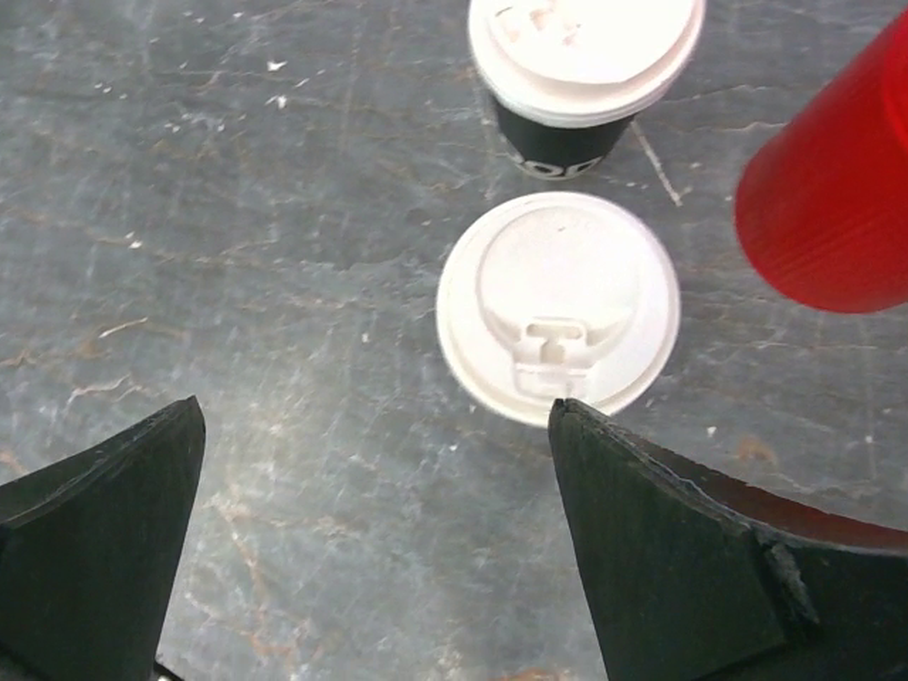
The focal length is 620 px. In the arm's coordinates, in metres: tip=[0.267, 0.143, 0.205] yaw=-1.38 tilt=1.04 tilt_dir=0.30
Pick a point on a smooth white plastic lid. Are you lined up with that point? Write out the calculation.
Smooth white plastic lid: pixel (558, 308)
Going straight down, the gripper lands at: (442, 422)
Offset right in the image ≈ 0.052 m
Offset up in the image ≈ 0.039 m
Image right, in the arm's axes = (cos(yaw), sin(yaw)) = (cos(-1.38), sin(-1.38)) = (0.190, -0.982)
Image up, in the arm's axes = (-sin(yaw), cos(yaw)) = (0.982, 0.190)
Move = offset right × image right + offset up × image up = 0.052 × (0.190, -0.982) + 0.039 × (0.982, 0.190) = (0.048, -0.044) m
Target = tip + move = (0.267, 0.143) + (0.048, -0.044) = (0.315, 0.099) m
Length of the move = √(0.048² + (-0.044)²) = 0.065 m
Lined up (within 0.02 m)? 0.065 ≥ 0.02, so no
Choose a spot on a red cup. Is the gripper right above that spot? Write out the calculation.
Red cup: pixel (863, 185)
Going straight down, the gripper lands at: (442, 422)
Offset right in the image ≈ 0.162 m
Offset up in the image ≈ 0.082 m
Image right, in the arm's axes = (cos(yaw), sin(yaw)) = (cos(-1.38), sin(-1.38)) = (0.190, -0.982)
Image up, in the arm's axes = (-sin(yaw), cos(yaw)) = (0.982, 0.190)
Move = offset right × image right + offset up × image up = 0.162 × (0.190, -0.982) + 0.082 × (0.982, 0.190) = (0.111, -0.144) m
Target = tip + move = (0.267, 0.143) + (0.111, -0.144) = (0.378, -0.001) m
Length of the move = √(0.111² + (-0.144)²) = 0.182 m
Lined up (within 0.02 m)? 0.182 ≥ 0.02, so no
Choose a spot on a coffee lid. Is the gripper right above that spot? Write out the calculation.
Coffee lid: pixel (578, 41)
Going straight down, the gripper lands at: (442, 422)
Offset right in the image ≈ 0.064 m
Offset up in the image ≈ 0.141 m
Image right, in the arm's axes = (cos(yaw), sin(yaw)) = (cos(-1.38), sin(-1.38)) = (0.190, -0.982)
Image up, in the arm's axes = (-sin(yaw), cos(yaw)) = (0.982, 0.190)
Move = offset right × image right + offset up × image up = 0.064 × (0.190, -0.982) + 0.141 × (0.982, 0.190) = (0.151, -0.036) m
Target = tip + move = (0.267, 0.143) + (0.151, -0.036) = (0.418, 0.107) m
Length of the move = √(0.151² + (-0.036)²) = 0.155 m
Lined up (within 0.02 m)? 0.155 ≥ 0.02, so no
